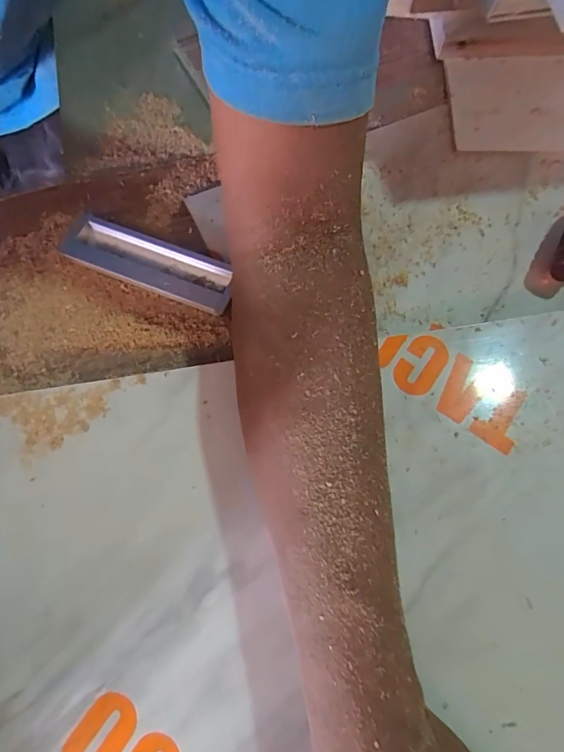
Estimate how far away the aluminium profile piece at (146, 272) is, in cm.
32.0
